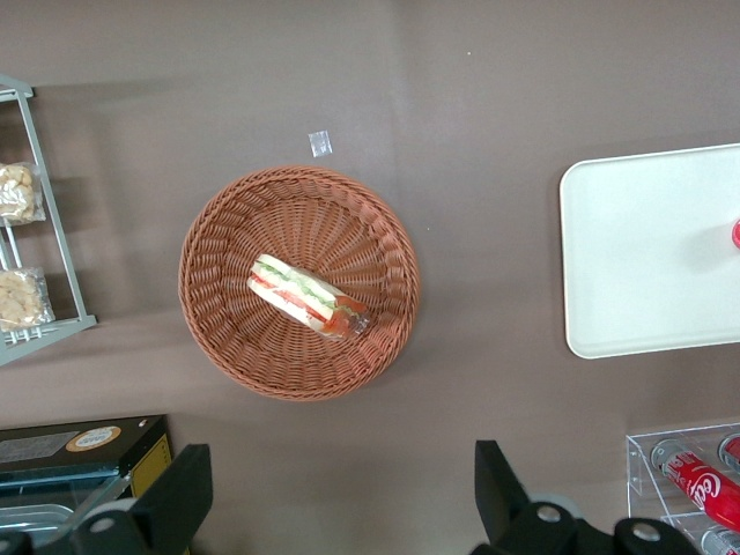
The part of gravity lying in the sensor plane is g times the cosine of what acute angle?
81°
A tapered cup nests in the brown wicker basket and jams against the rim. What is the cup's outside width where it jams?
10.8 inches
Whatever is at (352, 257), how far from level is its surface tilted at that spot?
1°
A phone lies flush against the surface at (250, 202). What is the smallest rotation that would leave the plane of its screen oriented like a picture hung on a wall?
31°
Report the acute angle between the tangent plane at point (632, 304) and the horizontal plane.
1°
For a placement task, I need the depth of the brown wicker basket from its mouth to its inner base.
1.8 inches
